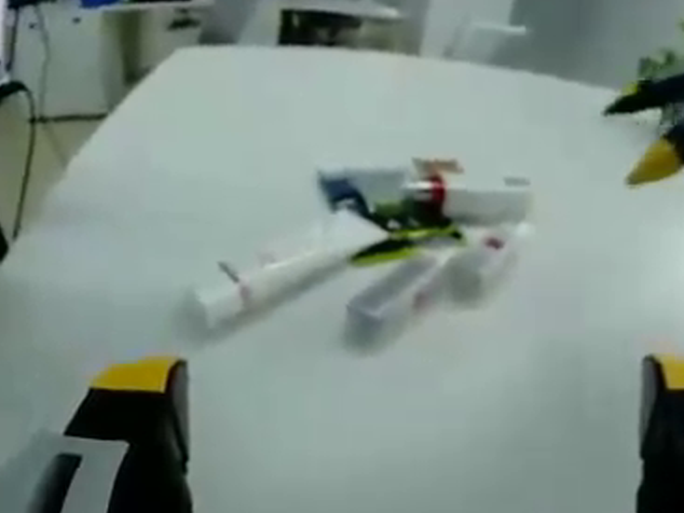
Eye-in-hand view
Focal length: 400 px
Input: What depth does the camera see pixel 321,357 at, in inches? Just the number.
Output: 10.9
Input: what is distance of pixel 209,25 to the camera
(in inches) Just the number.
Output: 71.9
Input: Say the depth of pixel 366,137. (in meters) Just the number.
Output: 0.566
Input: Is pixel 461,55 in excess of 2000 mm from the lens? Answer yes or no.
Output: No.
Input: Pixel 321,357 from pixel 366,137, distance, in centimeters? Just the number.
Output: 38.3
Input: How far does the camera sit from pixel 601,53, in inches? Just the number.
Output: 90.1
